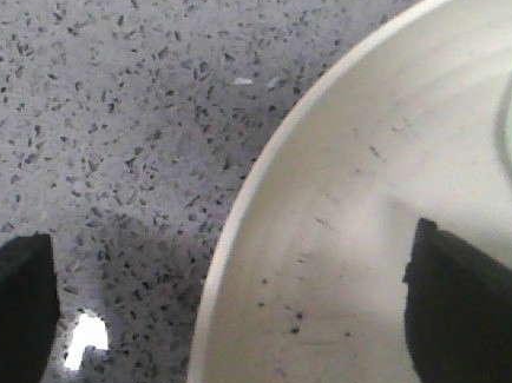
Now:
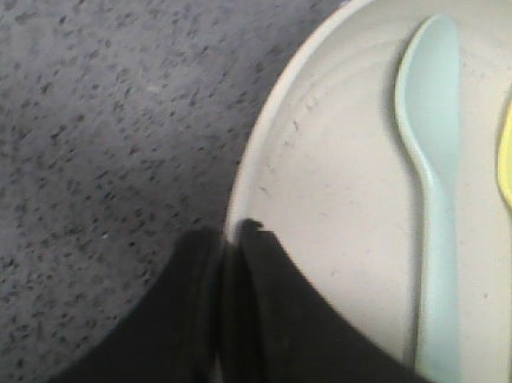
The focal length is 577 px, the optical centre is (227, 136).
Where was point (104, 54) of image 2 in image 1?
[175, 46]
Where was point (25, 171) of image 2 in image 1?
[100, 209]
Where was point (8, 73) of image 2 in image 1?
[68, 93]
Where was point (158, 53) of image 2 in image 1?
[243, 29]
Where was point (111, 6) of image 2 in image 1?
out of view
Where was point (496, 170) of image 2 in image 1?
out of view
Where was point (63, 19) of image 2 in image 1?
[122, 13]
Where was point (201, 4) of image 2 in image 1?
out of view
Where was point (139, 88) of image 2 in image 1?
[225, 80]
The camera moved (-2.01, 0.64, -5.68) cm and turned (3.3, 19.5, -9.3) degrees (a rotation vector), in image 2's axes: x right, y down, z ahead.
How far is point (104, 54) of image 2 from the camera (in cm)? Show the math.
Same point in image 1: (175, 46)
Lens distortion: small
Without the rotation = (175, 46) rotated by (-3.3, -19.5, 9.3) degrees = (-21, 49)
Shift in x = -21 - 104 = -125 px
Pixels from centre = -21 - 227 = -248 px
Depth = (focal length * move right - pixels from centre * move ahead) / shift = (577 * (-2.01) - (-248) * (-5.68)) / (-125) = (-1159.77 - 1408.64) / (-125) = -2568.41 / (-125) = 20.5 cm
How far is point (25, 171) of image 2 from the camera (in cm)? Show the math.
Same point in image 1: (100, 209)
Lens distortion: small
Without the rotation = (100, 209) rotated by (-3.3, -19.5, 9.3) degrees = (-150, 214)
Shift in x = -150 - 25 = -175 px
Pixels from centre = -150 - 227 = -377 px
Depth = (focal length * move right - pixels from centre * move ahead) / shift = (577 * (-2.01) - (-377) * (-5.68)) / (-175) = (-1159.77 - 2141.36) / (-175) = -3301.13 / (-175) = 18.9 cm
